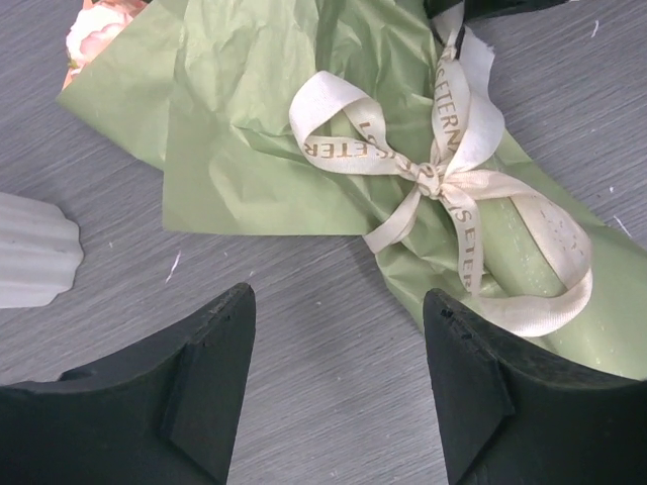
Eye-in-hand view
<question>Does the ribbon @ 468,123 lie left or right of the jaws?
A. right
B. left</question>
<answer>A. right</answer>
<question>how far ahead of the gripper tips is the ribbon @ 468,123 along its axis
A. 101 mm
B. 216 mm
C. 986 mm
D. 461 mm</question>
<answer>A. 101 mm</answer>
